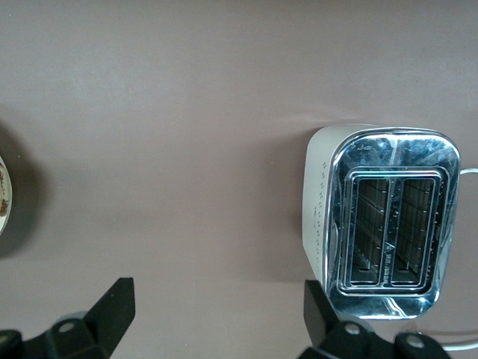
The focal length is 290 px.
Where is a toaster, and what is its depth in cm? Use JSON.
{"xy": [381, 185], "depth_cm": 35.0}
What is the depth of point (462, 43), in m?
0.464
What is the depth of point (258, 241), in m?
0.547
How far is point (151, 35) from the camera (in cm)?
47.4
